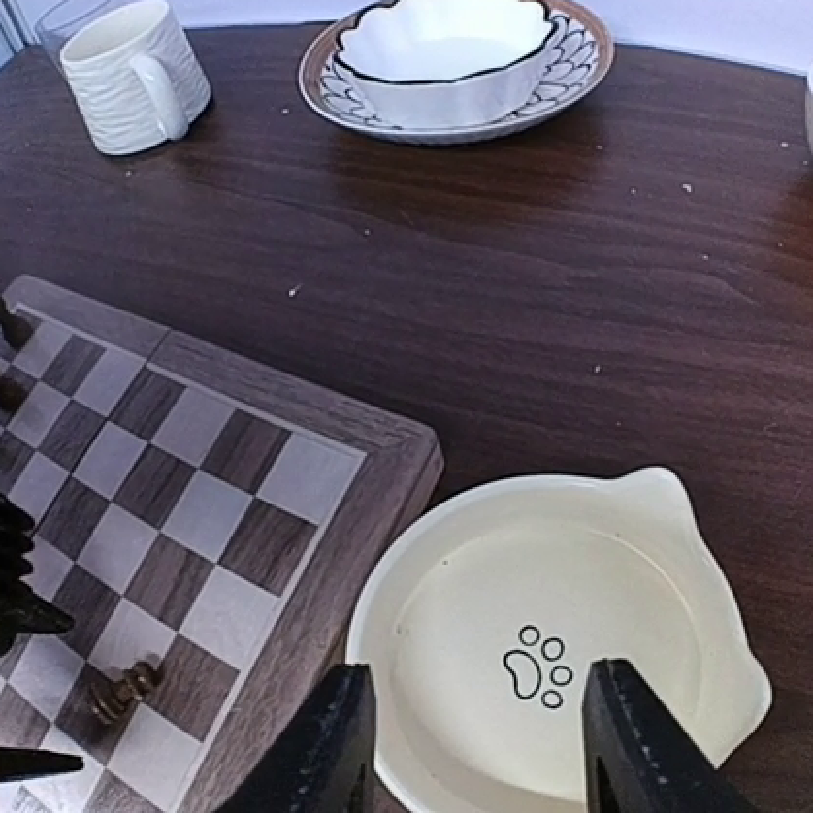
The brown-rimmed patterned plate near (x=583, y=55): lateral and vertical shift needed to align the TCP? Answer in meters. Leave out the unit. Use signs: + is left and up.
-0.068, 0.098

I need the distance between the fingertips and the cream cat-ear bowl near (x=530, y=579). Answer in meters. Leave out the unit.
0.140

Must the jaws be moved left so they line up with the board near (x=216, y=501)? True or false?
true

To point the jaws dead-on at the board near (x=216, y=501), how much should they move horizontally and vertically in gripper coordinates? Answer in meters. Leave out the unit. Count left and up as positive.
0.101, -0.066

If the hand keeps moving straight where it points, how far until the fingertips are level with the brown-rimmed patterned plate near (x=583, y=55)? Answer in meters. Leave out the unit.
0.358

